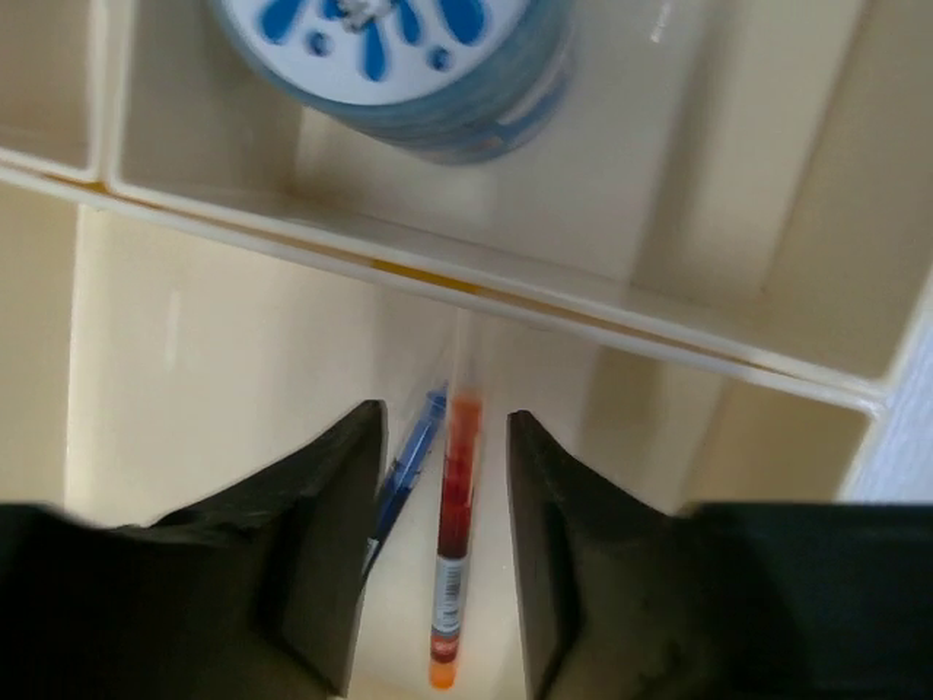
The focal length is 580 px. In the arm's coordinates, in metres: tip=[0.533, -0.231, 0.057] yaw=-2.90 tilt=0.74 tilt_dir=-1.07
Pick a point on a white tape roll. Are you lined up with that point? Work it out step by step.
White tape roll: at (395, 67)
Spot straight below the gripper: (471, 389)
Offset right in the picture ≈ 0.002 m
Offset up in the picture ≈ 0.074 m
Picture right, in the arm's axes = (cos(yaw), sin(yaw)) = (cos(-2.90), sin(-2.90)) = (-0.971, -0.239)
Picture up, in the arm's axes = (-sin(yaw), cos(yaw)) = (0.239, -0.971)
Move = offset right × picture right + offset up × picture up = 0.002 × (-0.971, -0.239) + 0.074 × (0.239, -0.971) = (0.016, -0.072) m
Target = tip + move = (0.533, -0.231) + (0.016, -0.072) = (0.549, -0.303) m
Distance to move = √(0.016² + (-0.072)²) = 0.074 m
Lined up (within 0.02 m)? 0.074 ≥ 0.02, so no
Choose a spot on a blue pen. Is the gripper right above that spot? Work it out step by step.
Blue pen: at (413, 454)
Spot straight below the gripper: (471, 389)
Offset right in the picture ≈ -0.020 m
Offset up in the picture ≈ -0.024 m
Picture right, in the arm's axes = (cos(yaw), sin(yaw)) = (cos(-2.90), sin(-2.90)) = (-0.971, -0.239)
Picture up, in the arm's axes = (-sin(yaw), cos(yaw)) = (0.239, -0.971)
Move = offset right × picture right + offset up × picture up = -0.020 × (-0.971, -0.239) + (-0.024) × (0.239, -0.971) = (0.014, 0.028) m
Target = tip + move = (0.533, -0.231) + (0.014, 0.028) = (0.547, -0.203) m
Distance to move = √(0.014² + 0.028²) = 0.031 m
Lined up (within 0.02 m)? 0.031 ≥ 0.02, so no
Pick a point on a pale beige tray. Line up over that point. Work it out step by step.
Pale beige tray: at (757, 190)
Spot straight below the gripper: (471, 389)
Offset right in the picture ≈ 0.079 m
Offset up in the picture ≈ 0.060 m
Picture right, in the arm's axes = (cos(yaw), sin(yaw)) = (cos(-2.90), sin(-2.90)) = (-0.971, -0.239)
Picture up, in the arm's axes = (-sin(yaw), cos(yaw)) = (0.239, -0.971)
Move = offset right × picture right + offset up × picture up = 0.079 × (-0.971, -0.239) + 0.060 × (0.239, -0.971) = (-0.062, -0.077) m
Target = tip + move = (0.533, -0.231) + (-0.062, -0.077) = (0.471, -0.308) m
Distance to move = √((-0.062)² + (-0.077)²) = 0.099 m
Already lined up (within 0.02 m)? 0.099 ≥ 0.02, so no
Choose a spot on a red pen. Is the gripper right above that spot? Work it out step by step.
Red pen: at (457, 540)
Spot straight below the gripper: (471, 389)
Offset right in the picture ≈ -0.003 m
Offset up in the picture ≈ -0.049 m
Picture right, in the arm's axes = (cos(yaw), sin(yaw)) = (cos(-2.90), sin(-2.90)) = (-0.971, -0.239)
Picture up, in the arm's axes = (-sin(yaw), cos(yaw)) = (0.239, -0.971)
Move = offset right × picture right + offset up × picture up = -0.003 × (-0.971, -0.239) + (-0.049) × (0.239, -0.971) = (-0.009, 0.048) m
Target = tip + move = (0.533, -0.231) + (-0.009, 0.048) = (0.524, -0.183) m
Distance to move = √((-0.009)² + 0.048²) = 0.049 m
Lined up (within 0.02 m)? 0.049 ≥ 0.02, so no
